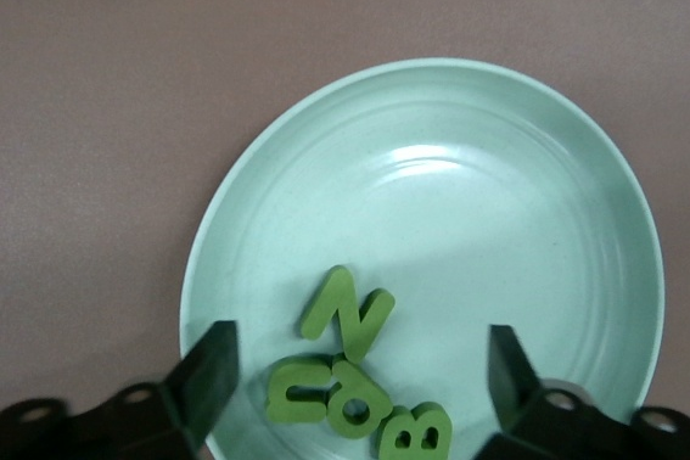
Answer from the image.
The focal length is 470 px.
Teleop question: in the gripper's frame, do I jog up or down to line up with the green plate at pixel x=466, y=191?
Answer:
up
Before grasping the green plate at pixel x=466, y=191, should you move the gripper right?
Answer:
Yes
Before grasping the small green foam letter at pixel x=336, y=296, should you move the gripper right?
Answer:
No
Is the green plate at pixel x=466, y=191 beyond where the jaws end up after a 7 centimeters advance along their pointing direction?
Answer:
No
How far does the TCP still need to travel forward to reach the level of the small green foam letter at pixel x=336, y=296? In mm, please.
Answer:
28
